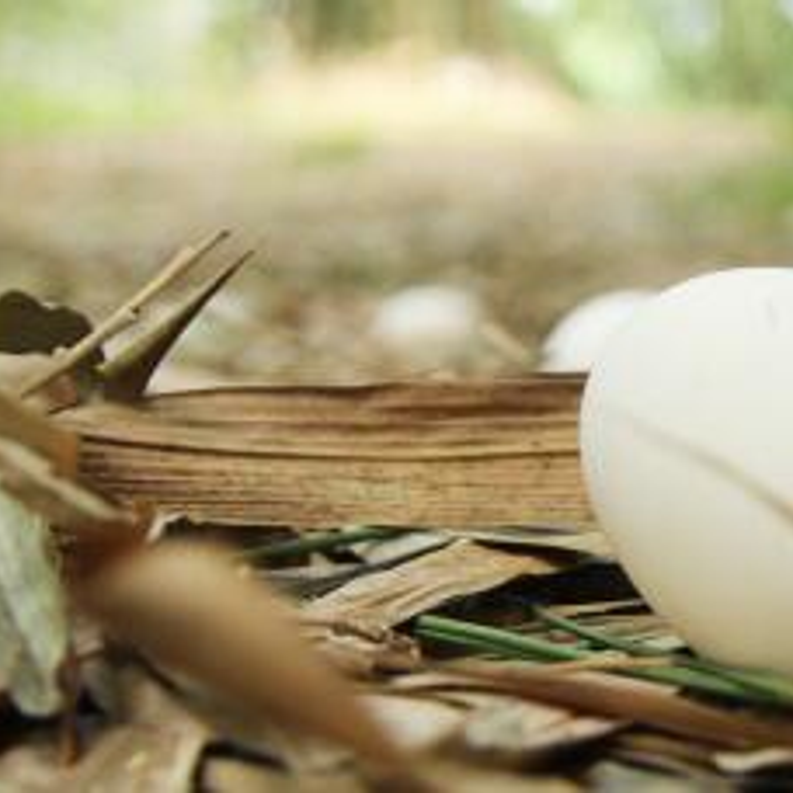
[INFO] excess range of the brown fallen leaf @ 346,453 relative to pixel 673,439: 5.5 centimetres.
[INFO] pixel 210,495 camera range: 35.2 centimetres.
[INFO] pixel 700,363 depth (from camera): 31.4 centimetres.
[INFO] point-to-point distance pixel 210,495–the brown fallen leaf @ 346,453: 1.8 centimetres.
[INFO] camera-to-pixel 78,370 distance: 35.7 centimetres.
